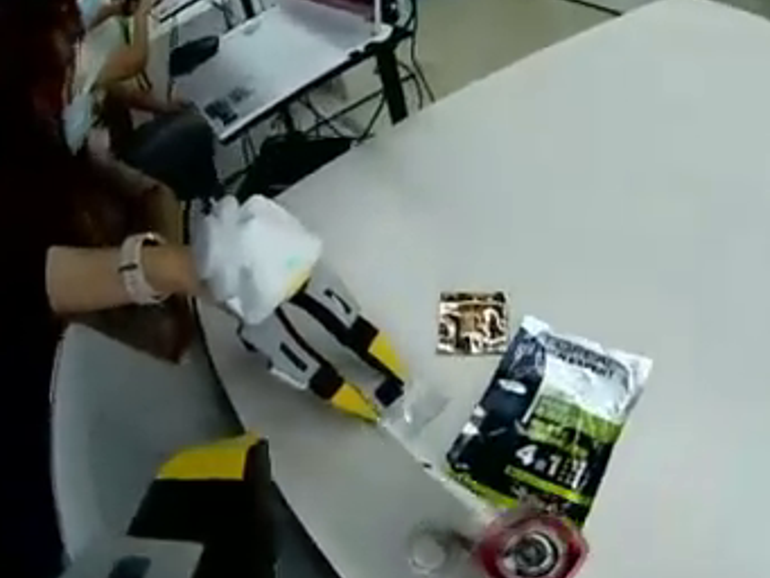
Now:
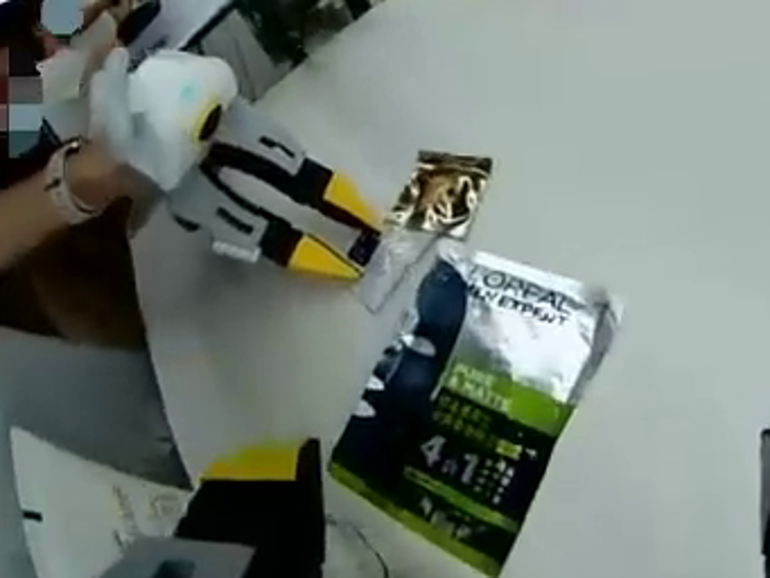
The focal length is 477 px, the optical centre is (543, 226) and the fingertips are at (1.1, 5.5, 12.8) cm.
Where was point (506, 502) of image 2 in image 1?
[581, 486]
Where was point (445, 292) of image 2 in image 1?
[527, 353]
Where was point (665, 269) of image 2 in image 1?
[672, 349]
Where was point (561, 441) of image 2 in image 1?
[615, 450]
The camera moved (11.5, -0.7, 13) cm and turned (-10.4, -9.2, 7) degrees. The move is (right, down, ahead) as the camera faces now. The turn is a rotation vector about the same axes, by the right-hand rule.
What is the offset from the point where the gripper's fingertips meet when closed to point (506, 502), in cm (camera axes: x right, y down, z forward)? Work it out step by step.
In image 1: (581, 486)
Lens distortion: too large to triangulate
Depth by eye ≈ 19.5 cm
Right of the camera ≈ -1.7 cm
Down from the camera ≈ 12.9 cm
Offset = (right, down, depth) - fingertips = (-1.7, 12.9, 19.5) - (1.1, 5.5, 12.8) = (-2.8, 7.4, 6.7) cm
Between the fingers? no
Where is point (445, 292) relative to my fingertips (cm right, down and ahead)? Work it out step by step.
In image 1: (527, 353)
Lens distortion: small
Without the rotation = (527, 353) rotated by (10.4, 9.2, -7) degrees = (613, 261)
Disparity in x = 613 - 445 = 168 px
Pixels from centre = 613 - 543 = 70 px
Depth = (focal length × move right - pixels from centre × move ahead) / disparity = (477 × 11.5 - 70 × 13) / 168 = (5485.5 - 910) / 168 = 4575.5 / 168 = 27.2 cm
Right of the camera = (x - centre x) × depth / focal length = (445 - 543) × 27.2 / 477 = -5.6 cm
Down from the camera = (y - centre y) × depth / focal length = (292 - 226) × 27.2 / 477 = 3.8 cm
Offset = (right, down, depth) - fingertips = (-5.6, 3.8, 27.2) - (1.1, 5.5, 12.8) = (-6.7, -1.7, 14.4) cm
Between the fingers? no
